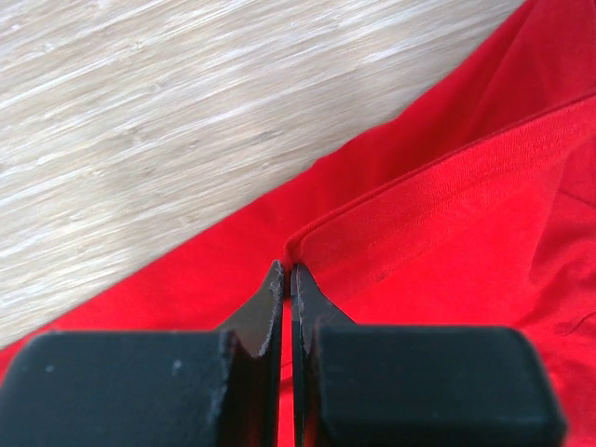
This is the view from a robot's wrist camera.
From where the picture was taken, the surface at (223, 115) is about 23.9 cm away.
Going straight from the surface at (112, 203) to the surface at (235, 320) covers 20.3 cm.
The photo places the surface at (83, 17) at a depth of 24.1 cm.
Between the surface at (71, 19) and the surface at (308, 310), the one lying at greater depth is the surface at (71, 19).
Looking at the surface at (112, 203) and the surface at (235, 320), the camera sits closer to the surface at (235, 320).
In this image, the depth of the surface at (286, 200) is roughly 23.7 cm.
